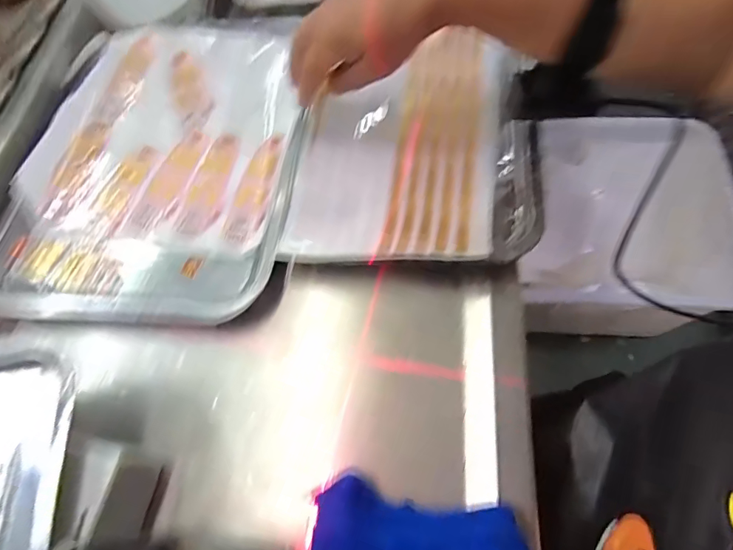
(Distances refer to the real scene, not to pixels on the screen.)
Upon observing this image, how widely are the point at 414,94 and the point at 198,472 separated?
0.387m

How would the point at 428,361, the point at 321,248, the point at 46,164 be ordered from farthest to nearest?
1. the point at 46,164
2. the point at 321,248
3. the point at 428,361

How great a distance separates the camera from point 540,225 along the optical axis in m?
0.334

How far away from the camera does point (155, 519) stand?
280 millimetres

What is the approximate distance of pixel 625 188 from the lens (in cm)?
97.1

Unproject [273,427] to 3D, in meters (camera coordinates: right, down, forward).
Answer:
(-0.065, 0.108, 0.312)

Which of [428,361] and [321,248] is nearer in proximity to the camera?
[428,361]

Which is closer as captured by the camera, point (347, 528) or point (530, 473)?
point (347, 528)

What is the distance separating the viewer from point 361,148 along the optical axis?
43.4 cm

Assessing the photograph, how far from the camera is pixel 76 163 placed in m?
0.449

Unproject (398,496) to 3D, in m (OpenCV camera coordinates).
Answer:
(0.021, 0.139, 0.272)

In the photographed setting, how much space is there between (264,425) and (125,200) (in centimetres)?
25.6

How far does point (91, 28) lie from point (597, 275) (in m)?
0.831

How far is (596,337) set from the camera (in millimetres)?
985

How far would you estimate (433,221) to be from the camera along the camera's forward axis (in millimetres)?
363

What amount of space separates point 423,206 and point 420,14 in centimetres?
13.5

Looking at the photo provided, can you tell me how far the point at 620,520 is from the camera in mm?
253

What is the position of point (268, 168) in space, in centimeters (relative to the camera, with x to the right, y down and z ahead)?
(-8.8, -9.5, 41.3)

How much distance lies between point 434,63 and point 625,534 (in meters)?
0.407

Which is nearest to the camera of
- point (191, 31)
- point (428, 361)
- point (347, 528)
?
point (347, 528)

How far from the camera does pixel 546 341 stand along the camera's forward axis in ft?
3.219

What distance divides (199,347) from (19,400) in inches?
5.02

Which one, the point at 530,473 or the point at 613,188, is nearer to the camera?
the point at 530,473
